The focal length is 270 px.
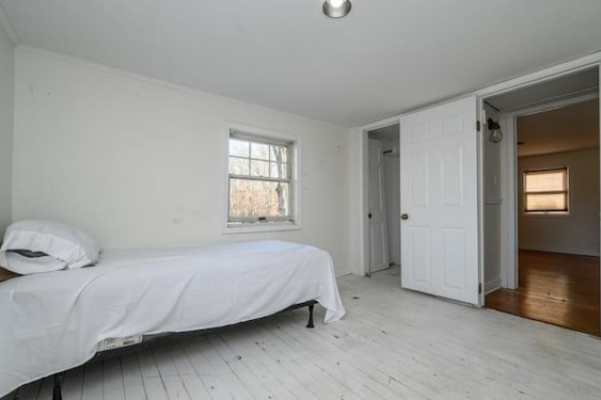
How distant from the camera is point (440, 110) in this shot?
3275mm

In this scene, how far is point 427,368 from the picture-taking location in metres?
1.83

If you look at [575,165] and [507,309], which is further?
[575,165]

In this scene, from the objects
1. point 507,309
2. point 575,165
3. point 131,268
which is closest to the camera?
point 131,268

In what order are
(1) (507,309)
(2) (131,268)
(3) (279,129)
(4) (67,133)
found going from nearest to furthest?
(2) (131,268), (4) (67,133), (1) (507,309), (3) (279,129)

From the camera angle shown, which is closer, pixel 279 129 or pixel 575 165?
pixel 279 129

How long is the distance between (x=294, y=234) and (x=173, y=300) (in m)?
2.13

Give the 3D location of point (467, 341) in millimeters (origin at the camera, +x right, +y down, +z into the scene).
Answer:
(1386, 1181, 2189)

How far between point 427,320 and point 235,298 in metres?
1.90

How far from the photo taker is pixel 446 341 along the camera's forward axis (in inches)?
86.6

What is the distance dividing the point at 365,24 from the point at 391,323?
2553 mm

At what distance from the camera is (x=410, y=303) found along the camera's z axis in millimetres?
3122

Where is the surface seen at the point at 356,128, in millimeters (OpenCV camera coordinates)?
(930, -1180, 4530)

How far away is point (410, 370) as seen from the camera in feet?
5.93

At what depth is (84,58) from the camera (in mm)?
2460

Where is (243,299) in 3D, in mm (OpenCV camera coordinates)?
(-441, 784, 2145)

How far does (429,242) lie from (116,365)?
131 inches

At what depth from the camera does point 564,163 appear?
6599 mm

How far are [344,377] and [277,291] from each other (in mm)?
839

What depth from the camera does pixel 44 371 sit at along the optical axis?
58.4 inches

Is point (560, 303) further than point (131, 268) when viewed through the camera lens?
Yes

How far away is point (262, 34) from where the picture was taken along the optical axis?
2110 millimetres

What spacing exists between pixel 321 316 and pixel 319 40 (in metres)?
2.57
